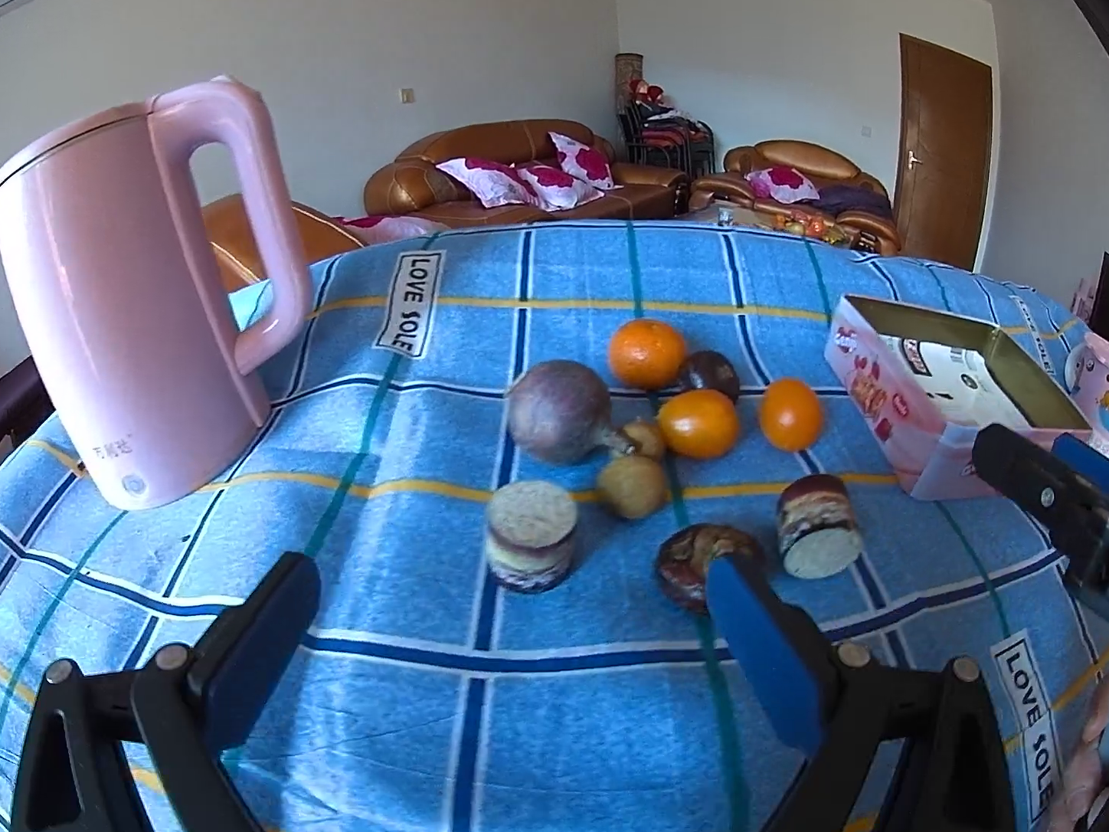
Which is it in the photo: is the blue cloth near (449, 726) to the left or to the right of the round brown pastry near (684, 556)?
left
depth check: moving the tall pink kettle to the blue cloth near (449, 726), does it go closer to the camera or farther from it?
closer
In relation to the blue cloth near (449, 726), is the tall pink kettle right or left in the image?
left
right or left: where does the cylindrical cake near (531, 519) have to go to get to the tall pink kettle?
left
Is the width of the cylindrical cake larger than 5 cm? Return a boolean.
False
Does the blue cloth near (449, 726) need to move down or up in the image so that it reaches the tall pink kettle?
up
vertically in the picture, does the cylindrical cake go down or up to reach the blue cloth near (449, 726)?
down
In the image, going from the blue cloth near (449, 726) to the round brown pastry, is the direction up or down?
up
